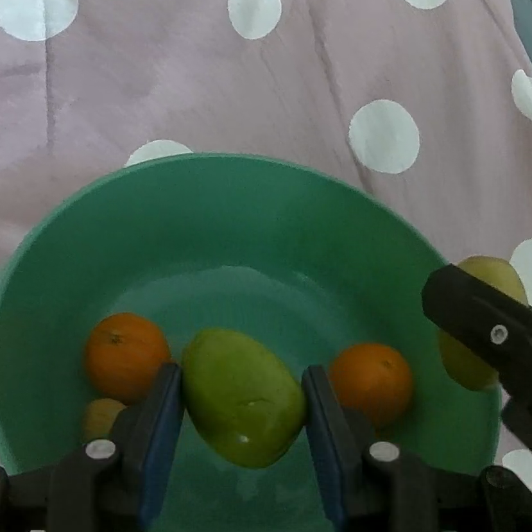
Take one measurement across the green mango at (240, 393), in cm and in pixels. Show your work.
Actual size ~ 3.2 cm
Edges: (200, 434), (277, 357)
Size in pixels = sqrt((277 - 200)**2 + (434 - 357)**2) = 109 px
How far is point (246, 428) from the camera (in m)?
0.098
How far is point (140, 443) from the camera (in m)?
0.079
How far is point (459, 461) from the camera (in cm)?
13.2
